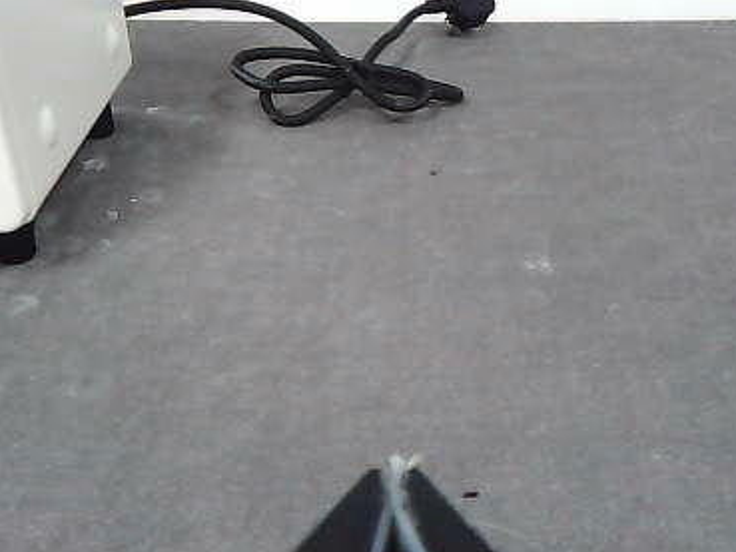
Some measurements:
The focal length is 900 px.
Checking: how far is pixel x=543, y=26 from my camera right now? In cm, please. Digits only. 72.7
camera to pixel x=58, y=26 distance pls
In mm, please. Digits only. 418
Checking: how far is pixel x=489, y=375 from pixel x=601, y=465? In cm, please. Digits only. 5.9
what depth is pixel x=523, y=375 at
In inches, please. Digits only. 13.4
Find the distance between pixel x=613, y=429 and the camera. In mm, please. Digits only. 313
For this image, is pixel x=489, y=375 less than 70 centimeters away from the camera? yes
